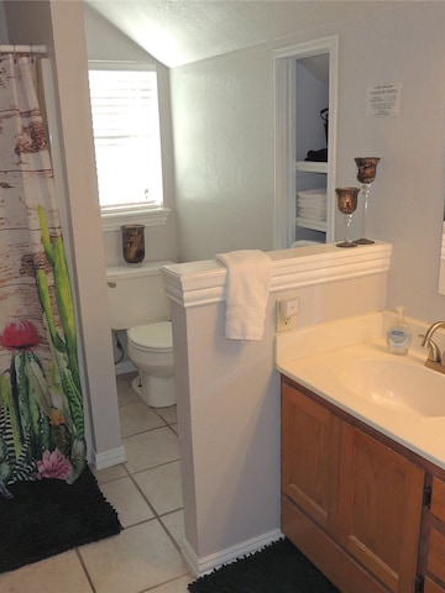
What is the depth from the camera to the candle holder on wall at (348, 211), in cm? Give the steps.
Edge pixels: (347, 186), (347, 248)
Real size across the view ~ 22.4 cm
Size in the image = 248 - 186 = 62 px
Focal length ~ 560 px
Distance = focal length * real size / size in the image = 560 * 22.4 / 62 = 202.3 cm
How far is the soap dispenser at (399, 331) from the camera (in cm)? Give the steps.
Edge pixels: (402, 307), (396, 354)
Real size across the view ~ 17.3 cm
Size in the image = sqrt((402 - 396)**2 + (354 - 307)**2) = 47 px
Distance = focal length * real size / size in the image = 560 * 17.3 / 47 = 206.1 cm
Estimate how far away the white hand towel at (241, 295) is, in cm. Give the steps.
Edge pixels: (243, 250), (253, 341)
Real size across the view ~ 29.7 cm
Size in the image = sqrt((253 - 243)**2 + (341 - 250)**2) = 92 px
Distance = focal length * real size / size in the image = 560 * 29.7 / 92 = 180.8 cm
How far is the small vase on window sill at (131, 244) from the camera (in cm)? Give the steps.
Edge pixels: (132, 224), (133, 264)
Real size across the view ~ 26.4 cm
Size in the image = sqrt((133 - 132)**2 + (264 - 224)**2) = 40 px
Distance = focal length * real size / size in the image = 560 * 26.4 / 40 = 369.6 cm
